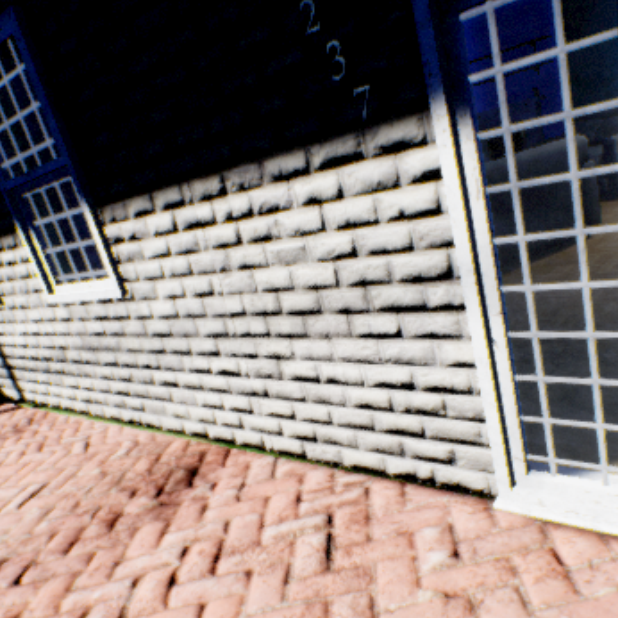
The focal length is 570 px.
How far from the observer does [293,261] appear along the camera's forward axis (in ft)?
8.35

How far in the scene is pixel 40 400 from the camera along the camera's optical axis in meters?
5.26

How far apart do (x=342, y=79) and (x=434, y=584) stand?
6.05ft

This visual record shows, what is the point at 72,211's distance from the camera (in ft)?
13.8

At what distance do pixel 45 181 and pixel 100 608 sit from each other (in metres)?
2.58

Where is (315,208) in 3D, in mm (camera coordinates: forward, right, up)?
(2363, 26, 395)

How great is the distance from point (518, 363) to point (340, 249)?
168cm

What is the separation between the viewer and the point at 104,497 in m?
3.29

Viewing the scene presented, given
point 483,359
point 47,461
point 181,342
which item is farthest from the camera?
point 47,461

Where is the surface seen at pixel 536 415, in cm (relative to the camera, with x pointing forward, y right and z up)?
(280, 114, -54)

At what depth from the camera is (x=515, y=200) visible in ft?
17.3

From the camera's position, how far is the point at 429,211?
2038 mm

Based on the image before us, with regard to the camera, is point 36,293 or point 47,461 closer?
point 47,461

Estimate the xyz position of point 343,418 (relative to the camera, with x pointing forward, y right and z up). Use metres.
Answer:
(2.70, 0.17, -0.54)

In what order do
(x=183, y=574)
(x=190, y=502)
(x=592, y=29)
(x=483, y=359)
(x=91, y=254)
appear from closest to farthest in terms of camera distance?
(x=483, y=359)
(x=183, y=574)
(x=190, y=502)
(x=91, y=254)
(x=592, y=29)

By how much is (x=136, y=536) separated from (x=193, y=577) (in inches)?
22.2

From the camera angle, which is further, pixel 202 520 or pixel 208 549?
pixel 202 520

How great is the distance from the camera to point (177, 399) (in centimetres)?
364

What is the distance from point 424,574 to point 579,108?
10777 mm

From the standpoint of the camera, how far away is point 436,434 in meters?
2.37

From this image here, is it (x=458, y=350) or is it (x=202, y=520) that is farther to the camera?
(x=202, y=520)

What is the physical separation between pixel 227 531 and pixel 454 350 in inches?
54.9

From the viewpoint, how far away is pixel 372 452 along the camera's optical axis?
8.71ft
